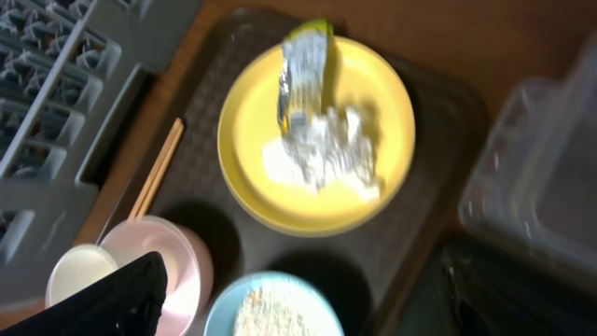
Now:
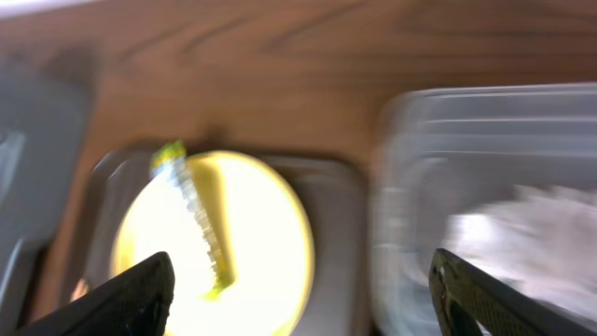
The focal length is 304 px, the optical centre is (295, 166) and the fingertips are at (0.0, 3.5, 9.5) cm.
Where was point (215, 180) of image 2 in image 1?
[340, 64]
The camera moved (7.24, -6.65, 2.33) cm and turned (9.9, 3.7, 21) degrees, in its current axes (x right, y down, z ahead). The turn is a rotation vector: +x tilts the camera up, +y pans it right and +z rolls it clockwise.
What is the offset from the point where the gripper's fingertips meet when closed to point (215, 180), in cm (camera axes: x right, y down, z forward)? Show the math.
Same point in image 1: (340, 64)
Lens distortion: small
Corrected for the turn = (340, 64) rotated by (-9.9, -3.7, -21) degrees = (291, 114)
Shift in x = 291 − 215 = 76 px
Pixels from centre = 291 − 295 = -4 px
Depth = (focal length × move right − pixels from centre × move ahead) / shift = (304 × 7.24 − (-4) × 2.33) / 76 = (2200.96 − (-9.32)) / 76 = 2210.28 / 76 = 29.1 cm
Right of the camera = (x − centre x) × depth / focal length = (215 − 295) × 29.1 / 304 = -7.7 cm
Down from the camera = (y − centre y) × depth / focal length = (180 − 166) × 29.1 / 304 = 1.3 cm
Offset = (right, down, depth) − fingertips = (-7.7, 1.3, 29.1) − (0.0, 3.5, 9.5) = (-7.7, -2.2, 19.6) cm
If I closed now, would that point be between the fingertips? no
